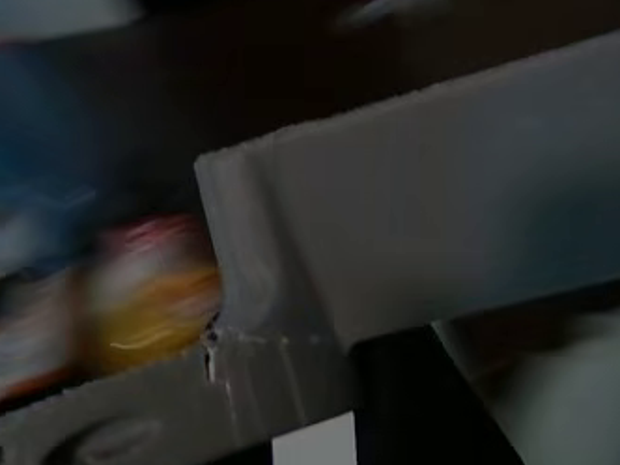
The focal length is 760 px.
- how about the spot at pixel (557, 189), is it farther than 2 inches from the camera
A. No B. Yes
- B
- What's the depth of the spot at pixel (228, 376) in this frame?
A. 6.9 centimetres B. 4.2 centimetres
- A
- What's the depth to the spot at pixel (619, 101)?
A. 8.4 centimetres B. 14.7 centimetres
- A
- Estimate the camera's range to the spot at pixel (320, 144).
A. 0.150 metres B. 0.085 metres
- B
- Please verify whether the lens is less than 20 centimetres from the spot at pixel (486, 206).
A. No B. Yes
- B
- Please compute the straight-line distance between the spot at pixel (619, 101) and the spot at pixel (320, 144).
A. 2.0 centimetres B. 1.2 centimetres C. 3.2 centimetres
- C
